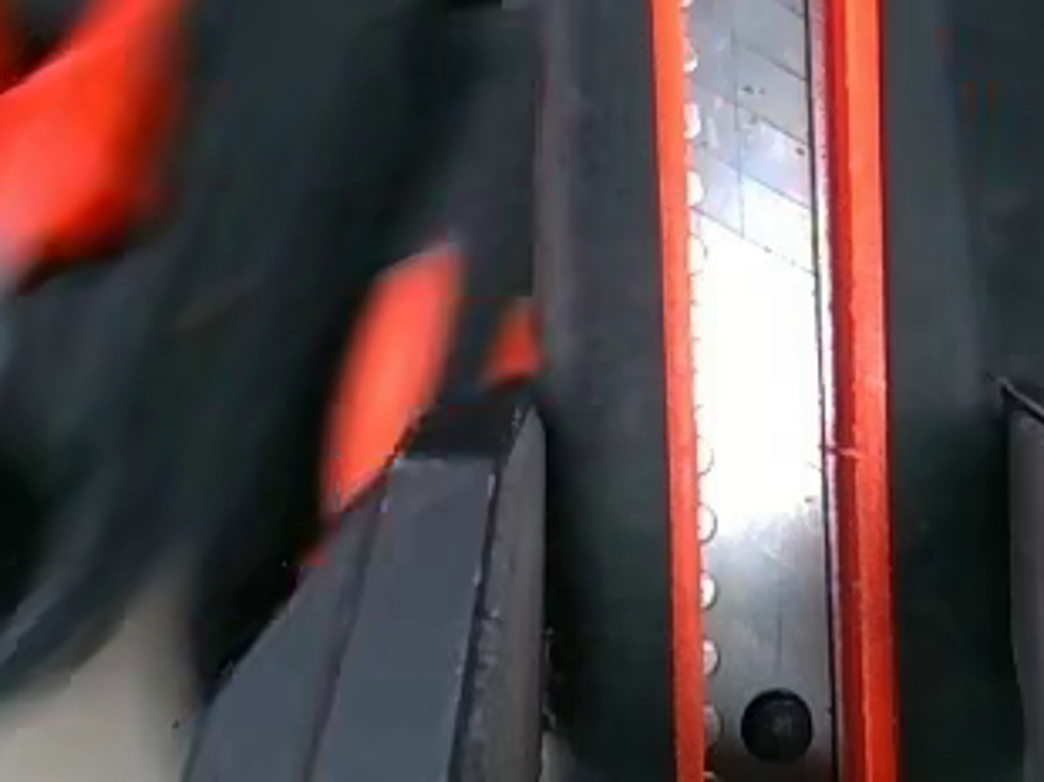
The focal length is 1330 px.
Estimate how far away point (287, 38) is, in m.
0.163
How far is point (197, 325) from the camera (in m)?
0.152
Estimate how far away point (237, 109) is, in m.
0.161
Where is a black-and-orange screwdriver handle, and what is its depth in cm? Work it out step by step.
Position in the image: (927, 712)
Edges: (835, 367), (983, 363)
Apparent size = sqrt((983 - 835)^2 + (367 - 363)^2) = 148 px
Physical size: about 1.1 cm
Depth = focal length * physical size / apparent size = 1330 * 1.1 / 148 = 9.9 cm
